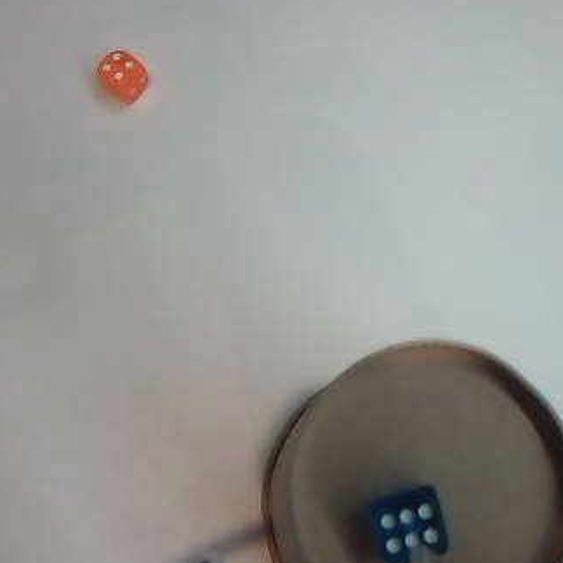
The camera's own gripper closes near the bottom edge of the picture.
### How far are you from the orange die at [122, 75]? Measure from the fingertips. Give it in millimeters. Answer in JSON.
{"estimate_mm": 194}

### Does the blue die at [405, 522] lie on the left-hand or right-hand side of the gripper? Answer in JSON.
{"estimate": "right"}

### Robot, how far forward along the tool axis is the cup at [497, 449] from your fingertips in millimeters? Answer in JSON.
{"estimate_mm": 42}

